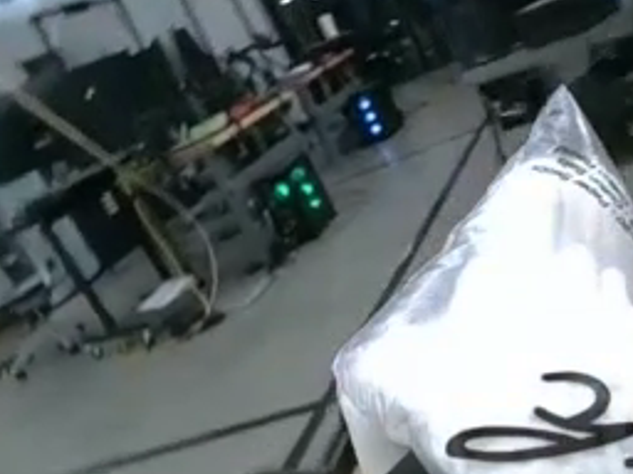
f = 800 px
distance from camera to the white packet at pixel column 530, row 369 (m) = 0.087
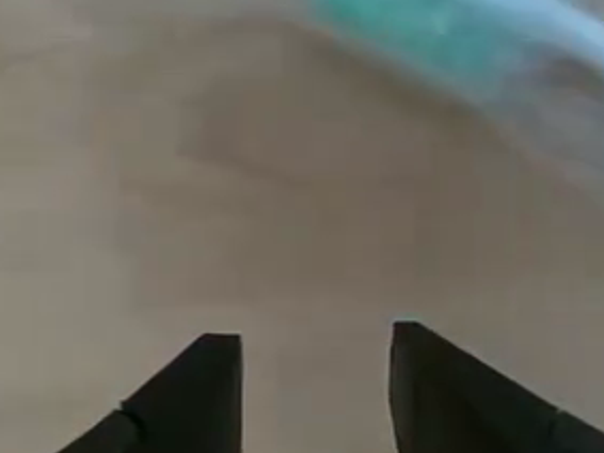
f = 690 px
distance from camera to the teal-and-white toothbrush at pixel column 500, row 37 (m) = 0.117
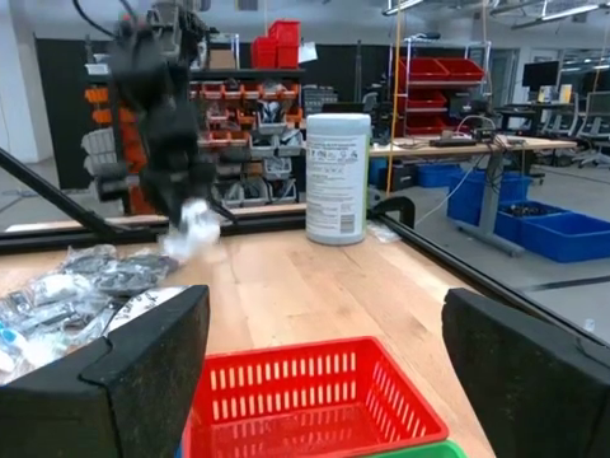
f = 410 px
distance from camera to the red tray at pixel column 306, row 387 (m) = 0.325
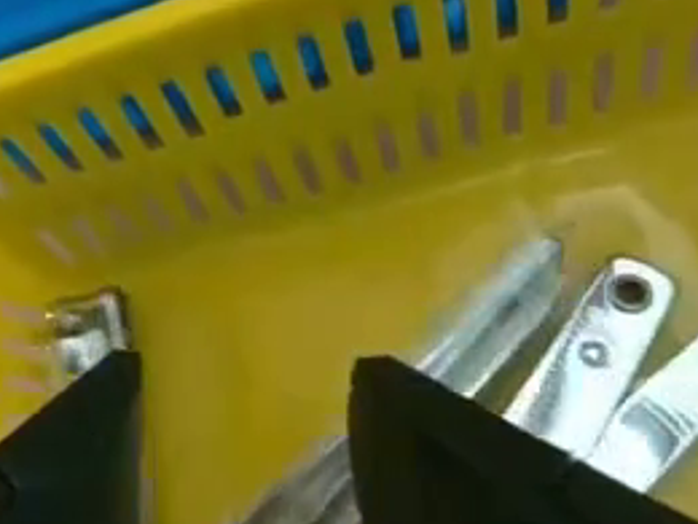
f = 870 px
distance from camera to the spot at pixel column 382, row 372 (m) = 0.098
